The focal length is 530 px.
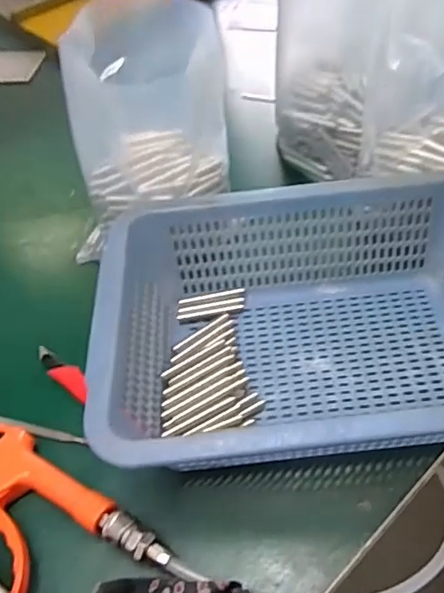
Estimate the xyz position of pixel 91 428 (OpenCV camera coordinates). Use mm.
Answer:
(-75, 77, 308)

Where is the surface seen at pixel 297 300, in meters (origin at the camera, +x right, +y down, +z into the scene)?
(0.069, 0.004, 0.476)

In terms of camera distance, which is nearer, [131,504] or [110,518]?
[110,518]

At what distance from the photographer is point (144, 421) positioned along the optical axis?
1.200ft

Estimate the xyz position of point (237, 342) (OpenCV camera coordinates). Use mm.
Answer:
(14, 40, 456)

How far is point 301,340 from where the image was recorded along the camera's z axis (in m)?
0.448

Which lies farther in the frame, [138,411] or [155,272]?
[155,272]

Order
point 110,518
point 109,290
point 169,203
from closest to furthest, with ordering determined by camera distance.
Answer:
point 110,518, point 109,290, point 169,203

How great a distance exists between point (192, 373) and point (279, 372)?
7.2 centimetres

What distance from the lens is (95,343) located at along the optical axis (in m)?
0.353

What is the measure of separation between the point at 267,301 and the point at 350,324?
0.077m

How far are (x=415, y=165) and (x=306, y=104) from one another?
0.152 meters

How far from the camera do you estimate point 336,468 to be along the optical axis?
1.235 feet

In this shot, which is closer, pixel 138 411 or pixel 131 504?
pixel 138 411

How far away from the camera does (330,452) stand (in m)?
0.353

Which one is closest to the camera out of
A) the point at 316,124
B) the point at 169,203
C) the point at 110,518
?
the point at 110,518

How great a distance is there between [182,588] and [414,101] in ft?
1.568

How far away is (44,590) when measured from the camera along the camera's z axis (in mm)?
343

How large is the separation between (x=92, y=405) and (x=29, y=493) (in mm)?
118

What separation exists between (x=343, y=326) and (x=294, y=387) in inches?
2.99

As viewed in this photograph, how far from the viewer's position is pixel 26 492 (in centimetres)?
38.2

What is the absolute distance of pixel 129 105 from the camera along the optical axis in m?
0.509

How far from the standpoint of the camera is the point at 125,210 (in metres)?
0.438
